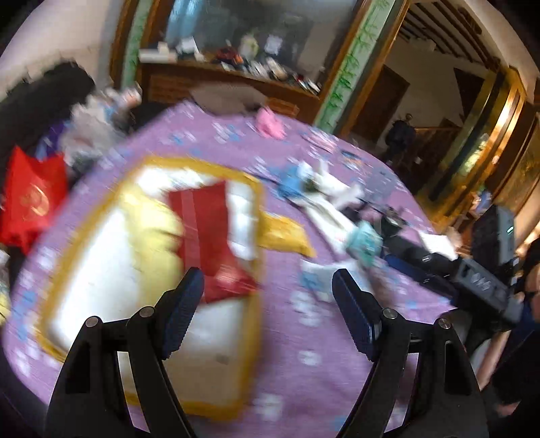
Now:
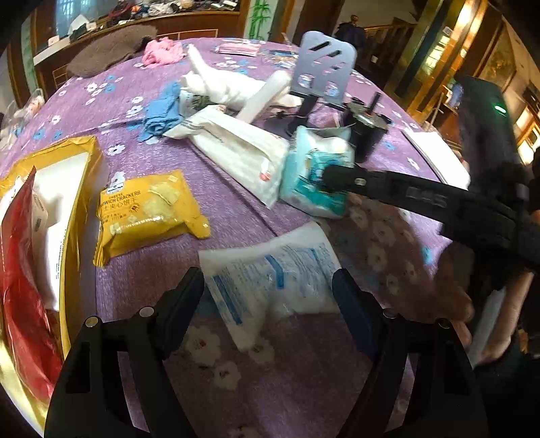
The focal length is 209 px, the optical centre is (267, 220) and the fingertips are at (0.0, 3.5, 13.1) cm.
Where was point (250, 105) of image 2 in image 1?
[340, 201]
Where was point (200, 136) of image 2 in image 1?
[312, 209]
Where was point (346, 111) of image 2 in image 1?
[382, 214]
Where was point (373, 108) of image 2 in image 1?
[400, 213]
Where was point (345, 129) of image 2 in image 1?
[379, 225]
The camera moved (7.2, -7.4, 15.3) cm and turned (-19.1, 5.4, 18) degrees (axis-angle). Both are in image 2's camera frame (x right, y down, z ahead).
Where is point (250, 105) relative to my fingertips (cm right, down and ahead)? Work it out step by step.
Match in image 1: (340, 201)
Lens distortion: too large to triangulate
Depth: about 15.0 cm
Right of the camera: about -1.4 cm
Down from the camera: about -9.3 cm
From the fingertips = (right, down, depth) - fingertips = (-1.4, -9.3, 15.0) - (0.0, 3.5, 13.1) = (-1.4, -12.8, 1.9) cm
Between the fingers? no
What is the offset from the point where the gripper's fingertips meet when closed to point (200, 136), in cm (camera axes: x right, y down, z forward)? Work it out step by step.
Match in image 1: (312, 209)
Lens distortion: too large to triangulate
Depth: about 16.0 cm
Right of the camera: about -5.7 cm
Down from the camera: about -7.2 cm
From the fingertips = (right, down, depth) - fingertips = (-5.7, -7.2, 16.0) - (0.0, 3.5, 13.1) = (-5.7, -10.7, 2.9) cm
Between the fingers? no
